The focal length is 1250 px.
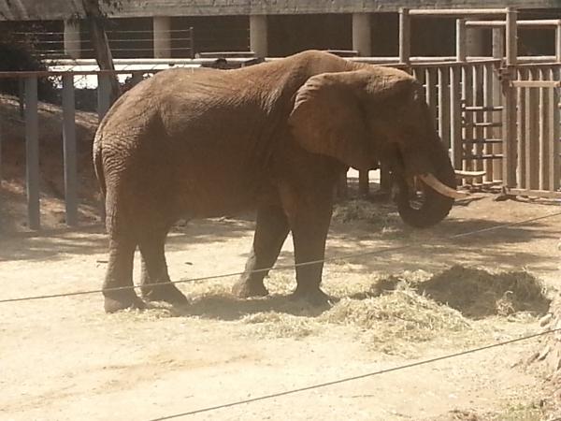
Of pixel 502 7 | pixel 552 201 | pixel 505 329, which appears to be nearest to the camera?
pixel 505 329

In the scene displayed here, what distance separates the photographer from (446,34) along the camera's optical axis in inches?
976

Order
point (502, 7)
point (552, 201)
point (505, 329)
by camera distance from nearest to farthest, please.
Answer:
point (505, 329) < point (552, 201) < point (502, 7)

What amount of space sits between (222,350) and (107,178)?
2.11 meters

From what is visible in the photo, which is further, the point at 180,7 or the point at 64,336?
the point at 180,7

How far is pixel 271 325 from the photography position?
852 cm

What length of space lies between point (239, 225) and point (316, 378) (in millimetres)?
6802

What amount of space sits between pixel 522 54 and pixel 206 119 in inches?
530

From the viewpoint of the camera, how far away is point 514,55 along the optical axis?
15.0 meters

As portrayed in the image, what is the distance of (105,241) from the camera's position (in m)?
13.0

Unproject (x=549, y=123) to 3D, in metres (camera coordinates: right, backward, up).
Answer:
(3.18, -14.80, 1.03)

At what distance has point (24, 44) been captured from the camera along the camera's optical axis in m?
19.3

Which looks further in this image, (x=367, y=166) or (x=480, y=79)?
(x=480, y=79)

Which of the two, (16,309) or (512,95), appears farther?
(512,95)

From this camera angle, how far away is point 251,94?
30.9 ft

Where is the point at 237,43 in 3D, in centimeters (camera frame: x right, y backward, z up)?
(-91, -2683, 358)

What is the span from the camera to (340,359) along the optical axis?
7.66 meters

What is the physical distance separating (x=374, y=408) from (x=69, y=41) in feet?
60.1

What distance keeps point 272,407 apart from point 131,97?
3627mm

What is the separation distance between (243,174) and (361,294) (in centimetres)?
127

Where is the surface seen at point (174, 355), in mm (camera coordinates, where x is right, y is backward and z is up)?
(-663, -7820, -902)

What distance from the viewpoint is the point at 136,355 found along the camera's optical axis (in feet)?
25.8

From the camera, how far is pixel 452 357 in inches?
301
